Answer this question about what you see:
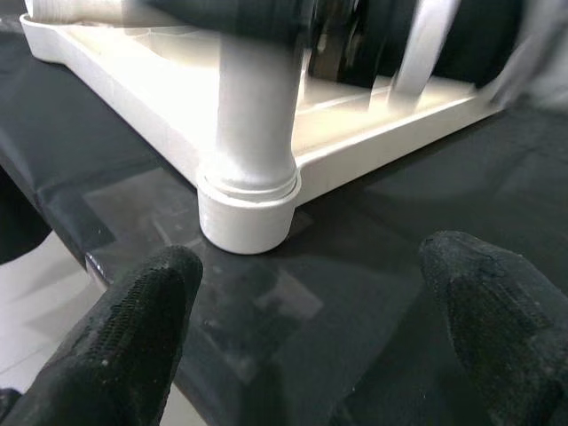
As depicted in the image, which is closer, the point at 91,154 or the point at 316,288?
the point at 316,288

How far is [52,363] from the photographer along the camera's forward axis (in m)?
0.058

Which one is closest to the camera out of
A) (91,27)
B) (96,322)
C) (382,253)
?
(96,322)

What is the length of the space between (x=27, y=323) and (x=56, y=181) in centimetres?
85.1

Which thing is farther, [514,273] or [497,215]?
[497,215]

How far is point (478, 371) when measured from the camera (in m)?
0.074

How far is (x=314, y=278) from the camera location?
0.631 ft

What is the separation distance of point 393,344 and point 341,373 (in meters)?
0.030

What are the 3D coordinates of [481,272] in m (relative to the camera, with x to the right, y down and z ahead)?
(0.040, 0.012, 0.075)

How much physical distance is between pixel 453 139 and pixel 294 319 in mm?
275

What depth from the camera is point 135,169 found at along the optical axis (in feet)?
0.793

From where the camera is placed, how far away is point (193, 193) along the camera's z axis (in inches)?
9.11

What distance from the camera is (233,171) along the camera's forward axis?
0.566 feet

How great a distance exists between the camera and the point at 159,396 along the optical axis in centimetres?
7.2

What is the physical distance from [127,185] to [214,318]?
0.372 ft

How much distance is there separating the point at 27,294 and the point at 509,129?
3.562ft

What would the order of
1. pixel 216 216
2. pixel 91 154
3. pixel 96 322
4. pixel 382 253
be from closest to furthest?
pixel 96 322
pixel 216 216
pixel 382 253
pixel 91 154

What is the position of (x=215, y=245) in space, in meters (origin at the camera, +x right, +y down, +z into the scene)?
(-0.042, 0.018, 0.200)

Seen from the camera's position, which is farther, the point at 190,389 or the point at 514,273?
the point at 190,389

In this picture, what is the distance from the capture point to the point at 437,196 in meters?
0.273

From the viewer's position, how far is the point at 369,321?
17.6 centimetres

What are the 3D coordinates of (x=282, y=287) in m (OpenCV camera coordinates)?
(-0.004, 0.038, 0.185)

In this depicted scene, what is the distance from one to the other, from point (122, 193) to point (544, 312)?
0.220 m
